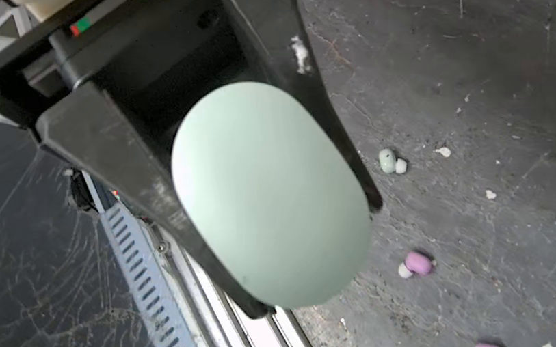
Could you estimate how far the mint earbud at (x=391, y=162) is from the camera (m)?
Somewhere near 0.409m.
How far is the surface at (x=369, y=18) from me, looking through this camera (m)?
That's 0.462m.
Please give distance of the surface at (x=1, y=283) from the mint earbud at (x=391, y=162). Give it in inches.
That's roughly 18.5in.
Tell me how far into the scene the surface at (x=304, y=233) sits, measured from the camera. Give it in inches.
4.6in.
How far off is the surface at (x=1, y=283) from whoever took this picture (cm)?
58.0cm or so.
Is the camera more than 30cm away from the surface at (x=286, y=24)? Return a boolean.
False
